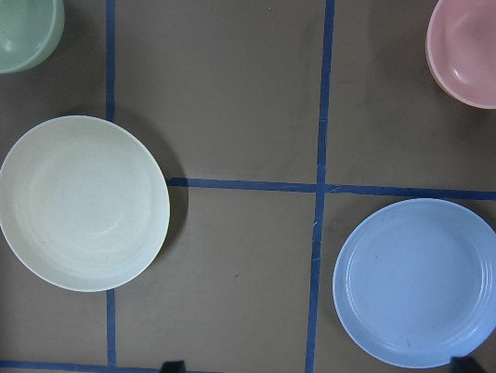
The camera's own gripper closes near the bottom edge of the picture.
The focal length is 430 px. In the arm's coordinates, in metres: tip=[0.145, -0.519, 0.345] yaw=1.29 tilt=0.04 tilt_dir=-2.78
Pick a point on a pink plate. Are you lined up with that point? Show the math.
Pink plate: pixel (495, 41)
Going straight down, the gripper lands at: (302, 240)
Error right in the picture: about 0.212 m
Error up in the picture: about 0.214 m
Picture right, in the arm's axes = (cos(yaw), sin(yaw)) = (cos(1.29), sin(1.29)) = (0.277, 0.961)
Picture up, in the arm's axes = (-sin(yaw), cos(yaw)) = (-0.961, 0.277)
Move = error right * picture right + error up * picture up = 0.212 * (0.277, 0.961) + 0.214 * (-0.961, 0.277) = (-0.147, 0.263) m
New position = tip + move = (0.145, -0.519) + (-0.147, 0.263) = (-0.002, -0.256) m
Length of the move = sqrt((-0.147)^2 + 0.263^2) = 0.301 m
Lined up (within 0.02 m)? 0.301 >= 0.02, so no
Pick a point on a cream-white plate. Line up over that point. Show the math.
Cream-white plate: pixel (84, 203)
Going straight down, the gripper lands at: (302, 240)
Error right in the picture: about -0.252 m
Error up in the picture: about 0.052 m
Picture right, in the arm's axes = (cos(yaw), sin(yaw)) = (cos(1.29), sin(1.29)) = (0.277, 0.961)
Picture up, in the arm's axes = (-sin(yaw), cos(yaw)) = (-0.961, 0.277)
Move = error right * picture right + error up * picture up = -0.252 * (0.277, 0.961) + 0.052 * (-0.961, 0.277) = (-0.120, -0.228) m
New position = tip + move = (0.145, -0.519) + (-0.120, -0.228) = (0.025, -0.747) m
Length of the move = sqrt((-0.120)^2 + (-0.228)^2) = 0.258 m
Lined up before moving (within 0.02 m)? 0.258 >= 0.02, so no
